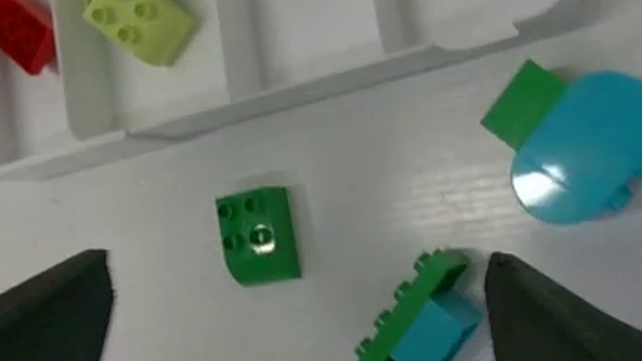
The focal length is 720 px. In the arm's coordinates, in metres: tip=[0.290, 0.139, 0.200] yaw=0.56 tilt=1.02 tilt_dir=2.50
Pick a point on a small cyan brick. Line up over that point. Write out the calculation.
Small cyan brick: at (434, 340)
Going straight down, the gripper lands at: (529, 241)
Offset right in the picture ≈ -0.031 m
Offset up in the picture ≈ -0.041 m
Picture right, in the arm's axes = (cos(yaw), sin(yaw)) = (cos(0.56), sin(0.56)) = (0.847, 0.531)
Picture up, in the arm's axes = (-sin(yaw), cos(yaw)) = (-0.531, 0.847)
Move = offset right × picture right + offset up × picture up = -0.031 × (0.847, 0.531) + (-0.041) × (-0.531, 0.847) = (-0.004, -0.051) m
New position = tip + move = (0.290, 0.139) + (-0.004, -0.051) = (0.286, 0.088) m
Distance to move = √((-0.004)² + (-0.051)²) = 0.051 m
Lined up before the move (within 0.02 m)? 0.051 ≥ 0.02, so no
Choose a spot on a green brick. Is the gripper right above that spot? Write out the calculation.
Green brick: at (522, 99)
Going straight down, the gripper lands at: (529, 241)
Offset right in the picture ≈ 0.006 m
Offset up in the picture ≈ 0.056 m
Picture right, in the arm's axes = (cos(yaw), sin(yaw)) = (cos(0.56), sin(0.56)) = (0.847, 0.531)
Picture up, in the arm's axes = (-sin(yaw), cos(yaw)) = (-0.531, 0.847)
Move = offset right × picture right + offset up × picture up = 0.006 × (0.847, 0.531) + 0.056 × (-0.531, 0.847) = (-0.025, 0.051) m
New position = tip + move = (0.290, 0.139) + (-0.025, 0.051) = (0.265, 0.190) m
Distance to move = √((-0.025)² + 0.051²) = 0.057 m
Lined up (within 0.02 m)? 0.057 ≥ 0.02, so no
